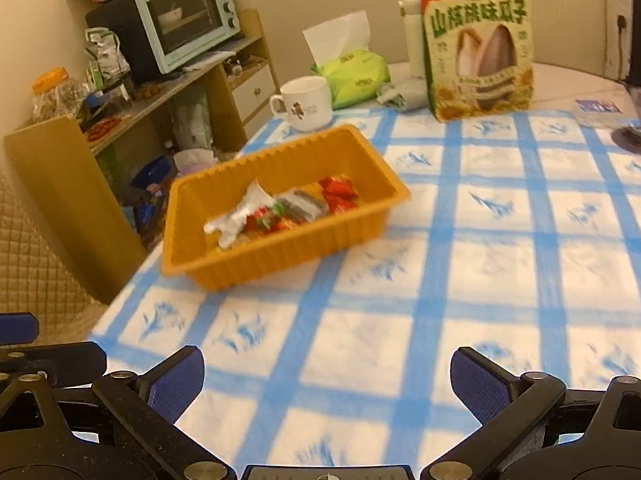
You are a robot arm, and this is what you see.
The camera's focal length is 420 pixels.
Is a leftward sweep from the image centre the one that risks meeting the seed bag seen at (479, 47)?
no

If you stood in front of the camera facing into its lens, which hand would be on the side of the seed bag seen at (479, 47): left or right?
left

